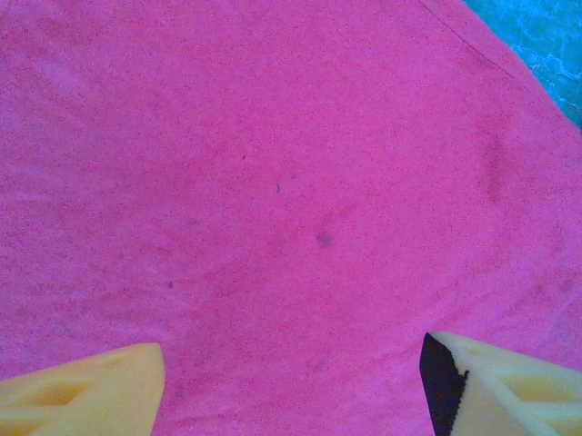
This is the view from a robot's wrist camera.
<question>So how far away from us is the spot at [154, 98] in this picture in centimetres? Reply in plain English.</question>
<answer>The spot at [154, 98] sits about 16.9 centimeters away.</answer>
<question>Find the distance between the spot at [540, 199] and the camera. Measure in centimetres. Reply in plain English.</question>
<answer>It's about 29.3 centimeters away.</answer>
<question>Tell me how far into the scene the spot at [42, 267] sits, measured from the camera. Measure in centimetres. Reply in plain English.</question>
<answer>Estimated at 16.1 centimeters.</answer>
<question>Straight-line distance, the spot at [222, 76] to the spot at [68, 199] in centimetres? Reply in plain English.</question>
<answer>9.3 centimeters or so.</answer>
